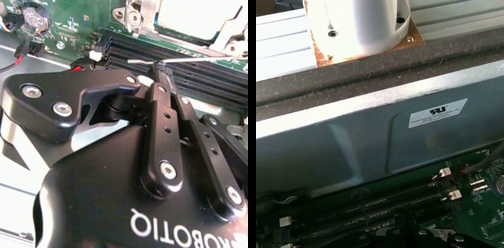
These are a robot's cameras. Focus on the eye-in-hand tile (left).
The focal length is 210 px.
* **the thin locking lever at pixel [180, 60] camera distance:** 15.1 cm
* **the spot at pixel [7, 85] camera depth:** 8.0 cm
* **the spot at pixel [226, 144] / the thin locking lever at pixel [180, 60] distance:** 7.3 cm
* **nearest to cam (the spot at pixel [226, 144]|the spot at pixel [33, 109]):** The spot at pixel [33, 109]
* **sensor-to-spot at pixel [156, 10] distance:** 12.4 cm
* **farther from camera (the spot at pixel [182, 115] vs the spot at pixel [31, 142]):** The spot at pixel [182, 115]
* **the spot at pixel [42, 158] z distance from camera:** 7.5 cm
